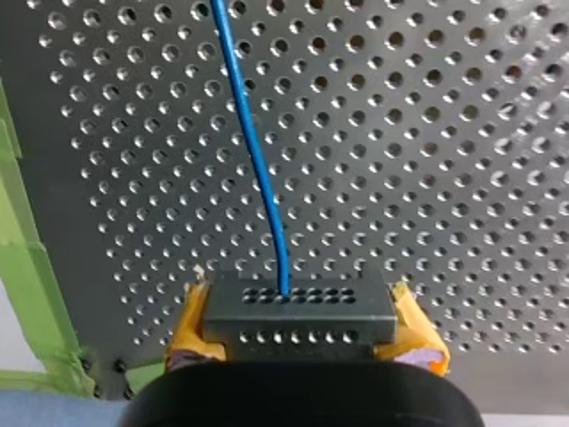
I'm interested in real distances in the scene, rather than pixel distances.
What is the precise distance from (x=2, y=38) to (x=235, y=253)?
0.18m

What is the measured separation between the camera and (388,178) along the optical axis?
323 mm

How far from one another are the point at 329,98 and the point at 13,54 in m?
0.18

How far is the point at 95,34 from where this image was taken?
29.7cm

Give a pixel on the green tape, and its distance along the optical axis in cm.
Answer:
(6, 178), 35.1 cm

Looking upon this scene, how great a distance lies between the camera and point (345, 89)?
29.5cm

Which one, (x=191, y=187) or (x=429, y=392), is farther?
(x=191, y=187)

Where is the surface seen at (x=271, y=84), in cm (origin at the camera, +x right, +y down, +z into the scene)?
(-0.7, -7.1, 29.9)

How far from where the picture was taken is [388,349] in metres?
0.11

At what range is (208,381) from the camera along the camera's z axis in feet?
0.26

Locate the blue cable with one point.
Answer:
(256, 153)

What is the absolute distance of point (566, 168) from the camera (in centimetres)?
30.3

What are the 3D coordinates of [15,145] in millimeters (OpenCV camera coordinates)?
(-167, -42, 338)

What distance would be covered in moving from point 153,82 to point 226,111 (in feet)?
0.14

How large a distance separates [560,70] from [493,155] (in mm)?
54

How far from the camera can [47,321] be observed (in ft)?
1.36

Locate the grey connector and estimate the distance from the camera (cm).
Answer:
[299,308], 11.6 cm

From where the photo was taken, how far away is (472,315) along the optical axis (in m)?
0.36

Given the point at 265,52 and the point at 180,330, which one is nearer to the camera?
the point at 180,330

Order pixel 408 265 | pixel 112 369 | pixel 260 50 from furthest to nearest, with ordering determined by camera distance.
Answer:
pixel 112 369, pixel 408 265, pixel 260 50
